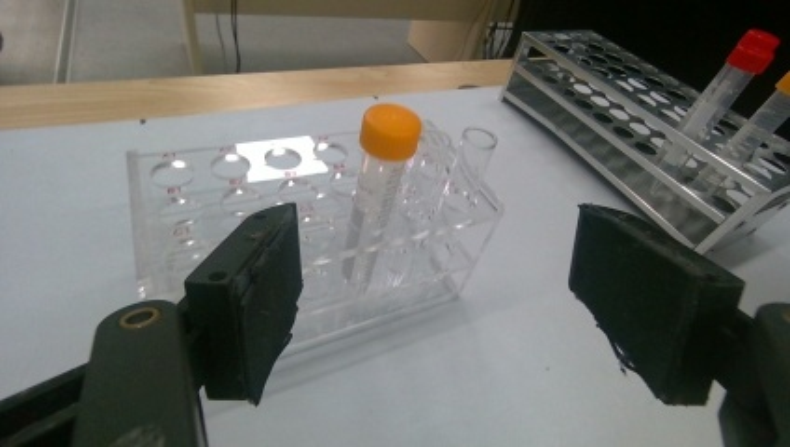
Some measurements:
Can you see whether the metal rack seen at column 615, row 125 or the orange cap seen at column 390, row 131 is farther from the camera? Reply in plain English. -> The metal rack is farther.
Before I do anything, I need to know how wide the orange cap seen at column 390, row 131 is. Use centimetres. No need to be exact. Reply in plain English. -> I'd estimate 2 centimetres.
